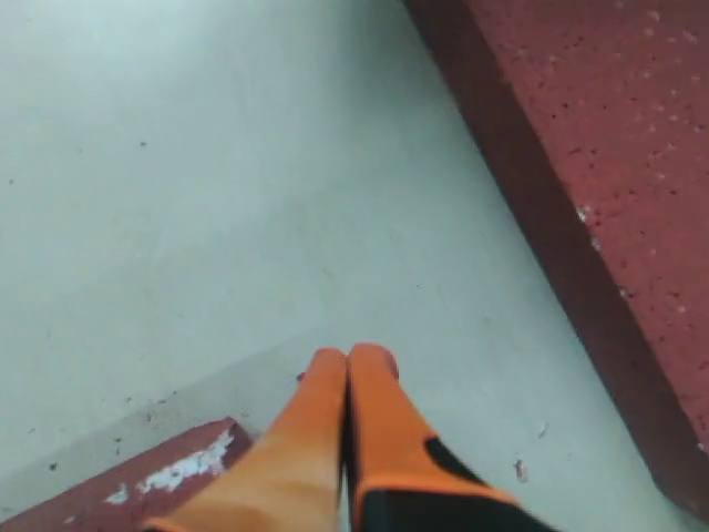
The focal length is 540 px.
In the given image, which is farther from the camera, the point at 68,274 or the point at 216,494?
the point at 68,274

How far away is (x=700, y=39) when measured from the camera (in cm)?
15.2

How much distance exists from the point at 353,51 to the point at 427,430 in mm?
150

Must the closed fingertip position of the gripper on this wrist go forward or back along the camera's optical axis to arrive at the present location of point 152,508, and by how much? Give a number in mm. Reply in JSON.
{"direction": "forward", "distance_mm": 21}

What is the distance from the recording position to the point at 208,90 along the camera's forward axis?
0.644 ft

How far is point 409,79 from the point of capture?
0.645 ft

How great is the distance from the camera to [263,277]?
193 millimetres

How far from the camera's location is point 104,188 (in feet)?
0.637

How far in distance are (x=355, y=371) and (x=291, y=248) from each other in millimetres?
96

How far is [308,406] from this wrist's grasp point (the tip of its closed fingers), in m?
0.032

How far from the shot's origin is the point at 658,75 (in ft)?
0.495

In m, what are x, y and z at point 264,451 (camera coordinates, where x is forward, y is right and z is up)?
(0.076, -0.012, -0.029)

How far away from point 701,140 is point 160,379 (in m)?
0.183

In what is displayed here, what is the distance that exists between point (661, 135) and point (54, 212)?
0.194 meters

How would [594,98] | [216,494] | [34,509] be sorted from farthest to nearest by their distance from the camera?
[34,509]
[594,98]
[216,494]

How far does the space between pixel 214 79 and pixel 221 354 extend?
9.8 cm

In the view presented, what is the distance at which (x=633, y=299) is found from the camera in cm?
14.7

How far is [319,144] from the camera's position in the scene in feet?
0.641

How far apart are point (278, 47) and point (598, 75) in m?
0.108

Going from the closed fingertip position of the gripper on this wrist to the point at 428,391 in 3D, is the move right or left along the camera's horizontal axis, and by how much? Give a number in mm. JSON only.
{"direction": "right", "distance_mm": 27}

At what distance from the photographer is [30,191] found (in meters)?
0.194

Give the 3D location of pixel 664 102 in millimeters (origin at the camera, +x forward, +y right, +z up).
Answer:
(150, 85, 38)

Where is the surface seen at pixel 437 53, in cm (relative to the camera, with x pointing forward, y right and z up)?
(19.1, 2.9, 6.6)

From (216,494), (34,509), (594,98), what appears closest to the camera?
(216,494)

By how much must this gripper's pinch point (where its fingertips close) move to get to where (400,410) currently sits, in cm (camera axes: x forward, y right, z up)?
(-3.1, 0.8, 0.5)

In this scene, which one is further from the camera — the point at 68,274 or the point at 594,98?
the point at 68,274
